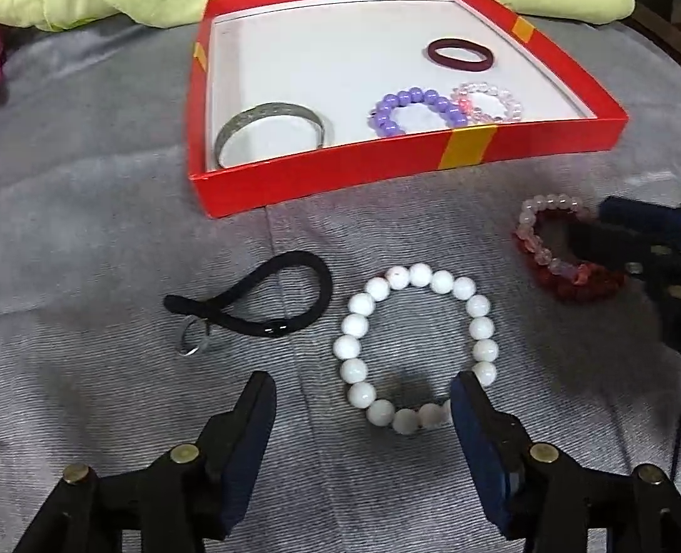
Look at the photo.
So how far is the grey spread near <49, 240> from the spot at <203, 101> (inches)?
around 5.0 inches
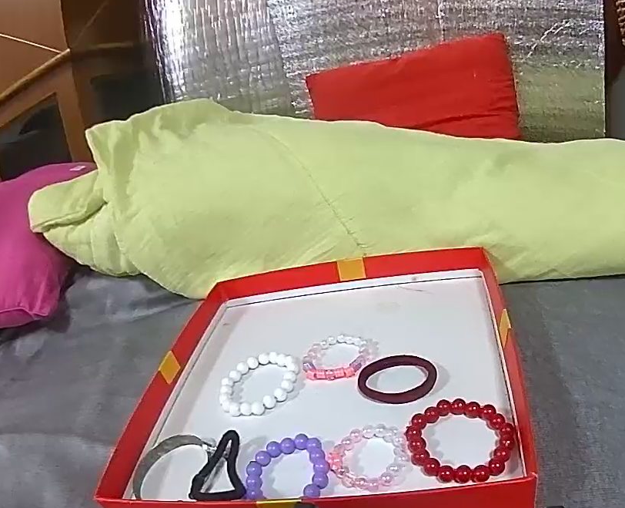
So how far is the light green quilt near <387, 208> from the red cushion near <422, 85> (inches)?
around 21.5 inches
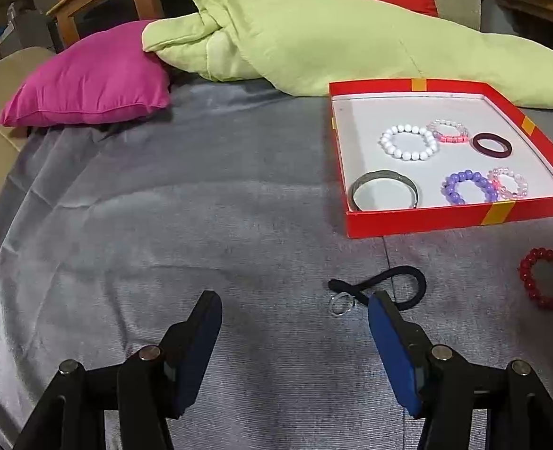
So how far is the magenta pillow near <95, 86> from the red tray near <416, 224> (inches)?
around 21.9 inches
